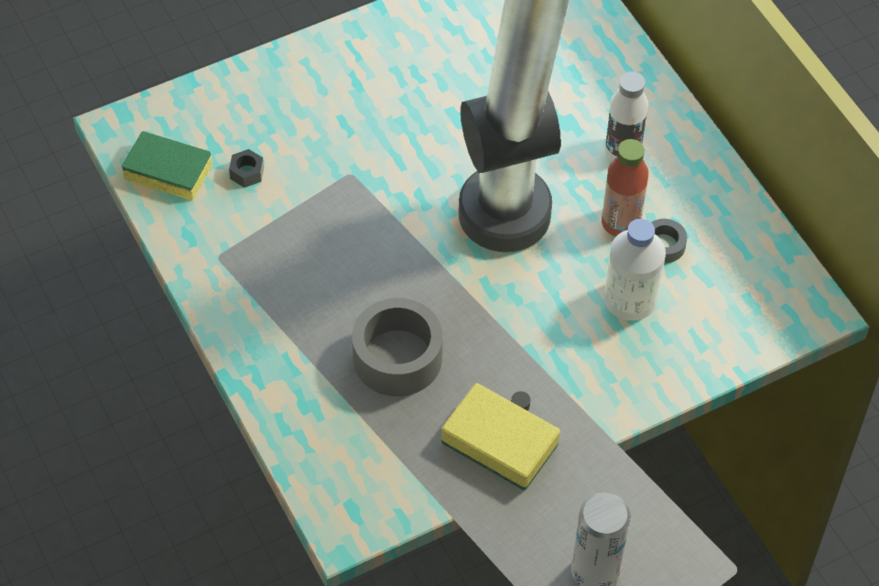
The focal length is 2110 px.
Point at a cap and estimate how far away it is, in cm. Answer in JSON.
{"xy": [521, 399], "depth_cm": 237.4}
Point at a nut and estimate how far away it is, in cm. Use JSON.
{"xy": [249, 175], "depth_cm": 253.7}
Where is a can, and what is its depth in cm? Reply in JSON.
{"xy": [601, 540], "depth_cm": 215.2}
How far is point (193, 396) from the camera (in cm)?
319.0
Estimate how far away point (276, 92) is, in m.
2.635
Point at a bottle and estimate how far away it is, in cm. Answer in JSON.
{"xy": [634, 272], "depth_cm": 237.1}
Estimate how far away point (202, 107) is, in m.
2.621
